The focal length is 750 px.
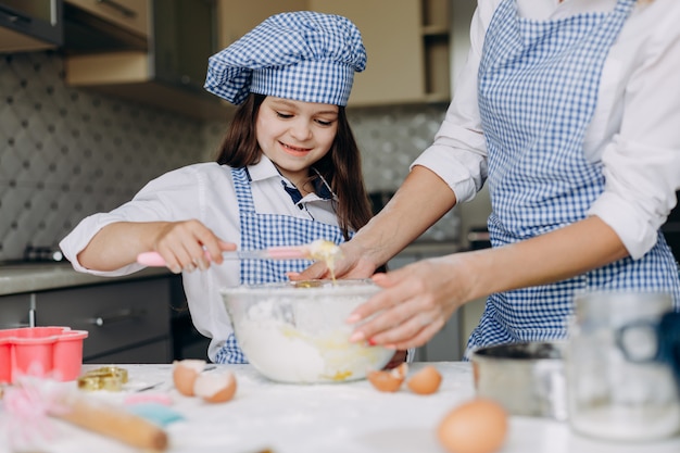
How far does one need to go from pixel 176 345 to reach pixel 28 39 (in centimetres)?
105

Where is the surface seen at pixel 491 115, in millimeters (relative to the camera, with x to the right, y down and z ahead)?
(247, -181, 1222)

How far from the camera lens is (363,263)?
1255 mm

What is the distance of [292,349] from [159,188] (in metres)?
0.64

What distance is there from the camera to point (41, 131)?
258 centimetres

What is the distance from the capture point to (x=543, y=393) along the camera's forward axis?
2.43 ft

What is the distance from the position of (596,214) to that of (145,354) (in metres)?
1.64

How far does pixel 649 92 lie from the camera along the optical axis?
1.02 meters

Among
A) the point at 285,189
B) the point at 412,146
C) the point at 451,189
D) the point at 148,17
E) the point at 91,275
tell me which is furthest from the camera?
the point at 412,146

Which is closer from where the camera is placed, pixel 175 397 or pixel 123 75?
pixel 175 397

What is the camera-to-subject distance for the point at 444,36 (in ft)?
12.2

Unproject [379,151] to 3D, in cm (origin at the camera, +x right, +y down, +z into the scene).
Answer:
(20, -38, 375)

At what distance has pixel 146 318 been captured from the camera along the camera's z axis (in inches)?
90.7

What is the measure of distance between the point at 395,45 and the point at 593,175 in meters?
2.57

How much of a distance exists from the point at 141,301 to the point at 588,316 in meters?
1.81

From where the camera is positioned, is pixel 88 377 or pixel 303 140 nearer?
pixel 88 377

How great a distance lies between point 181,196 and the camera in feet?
4.70

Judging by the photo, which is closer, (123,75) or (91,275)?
(91,275)

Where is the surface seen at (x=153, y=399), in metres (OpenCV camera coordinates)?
(-0.21, 0.19, 0.83)

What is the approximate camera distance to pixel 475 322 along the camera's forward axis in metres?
2.99

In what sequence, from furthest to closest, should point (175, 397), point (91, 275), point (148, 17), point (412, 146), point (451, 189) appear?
point (412, 146), point (148, 17), point (91, 275), point (451, 189), point (175, 397)

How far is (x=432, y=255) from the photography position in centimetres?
304

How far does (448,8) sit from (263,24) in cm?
224
